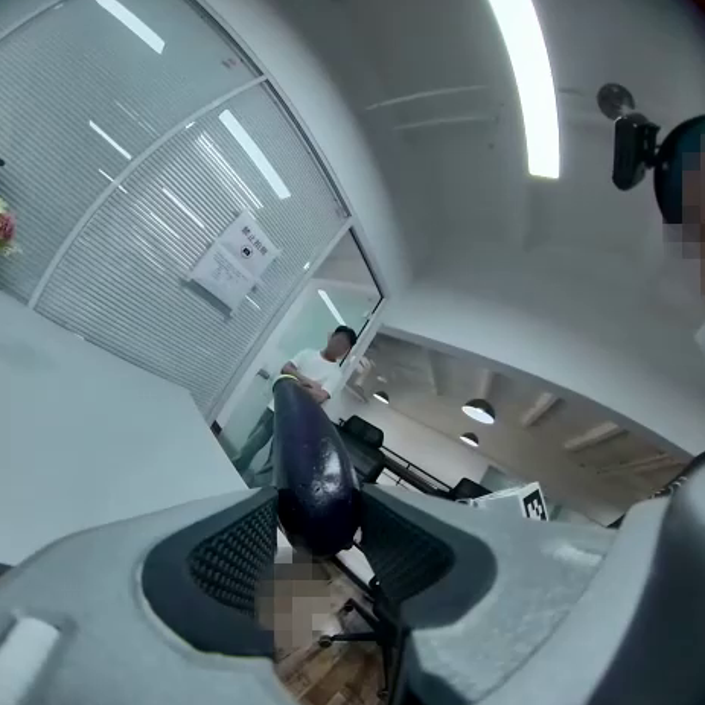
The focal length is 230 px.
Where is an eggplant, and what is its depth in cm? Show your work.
Location: (314, 452)
Opposite edges: (272, 471), (349, 461)
Apparent span = sqrt((349 - 272)**2 + (471 - 461)**2) = 78 px
Real span ~ 3.8 cm
Distance = focal length * real span / apparent span = 230 * 3.8 / 78 = 11.2 cm
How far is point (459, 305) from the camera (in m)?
2.114
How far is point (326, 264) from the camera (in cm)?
181.3
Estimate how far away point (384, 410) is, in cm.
716.1
